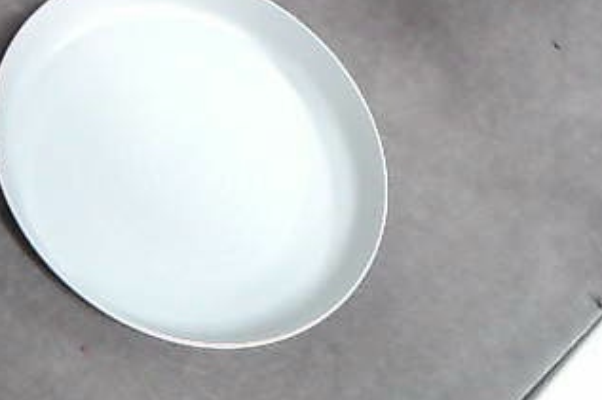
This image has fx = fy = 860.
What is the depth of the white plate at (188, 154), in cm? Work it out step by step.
True size ~ 18.9 cm
Edge pixels: (38, 8), (339, 308)
Apparent size = sqrt((339 - 38)**2 + (308 - 8)**2) = 425 px
Depth = focal length * true size / apparent size = 860 * 18.9 / 425 = 38.2 cm
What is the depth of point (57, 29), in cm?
38.7
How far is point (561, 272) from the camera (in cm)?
46.5
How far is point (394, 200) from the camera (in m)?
0.440
